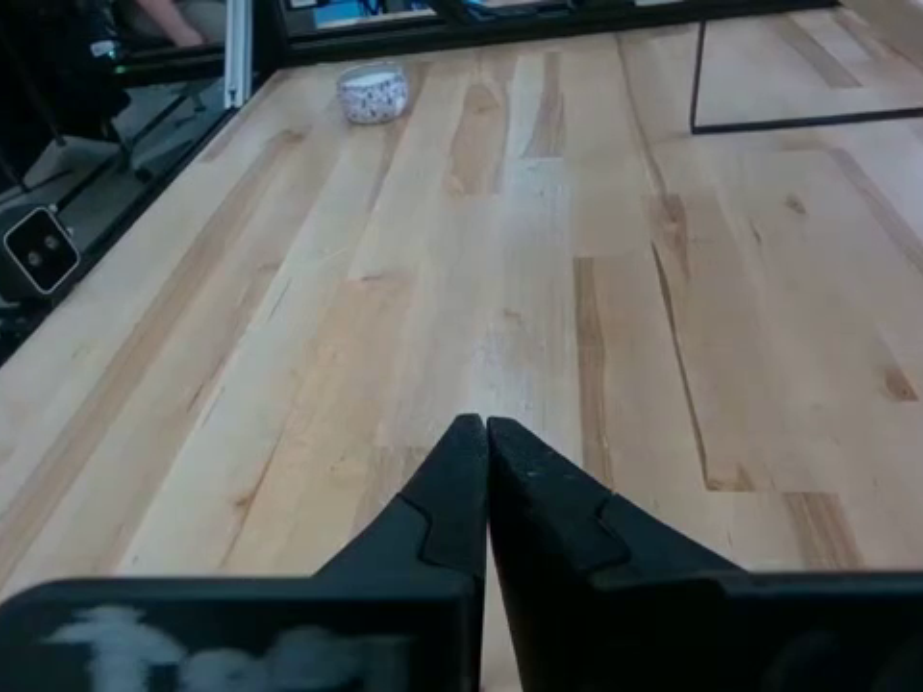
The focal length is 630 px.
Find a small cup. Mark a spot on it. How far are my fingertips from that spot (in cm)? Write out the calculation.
Where the fingertips would meet: at (497, 450), depth ≈ 10.9 cm
Small cup: at (374, 89), depth ≈ 52.8 cm
Ahead = object depth - fingertip depth = 52.8 - 10.9 = 41.9 cm
Right of the fingertips ≈ -6.3 cm
Down from the fingertips ≈ -23.4 cm
Total distance = sqrt(ahead^2 + right^2 + down^2) = sqrt(41.9^2 + (-6.3)^2 + (-23.4)^2) = 48.4 cm
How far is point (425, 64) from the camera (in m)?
0.65
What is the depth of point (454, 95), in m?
0.57
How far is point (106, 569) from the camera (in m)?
0.24
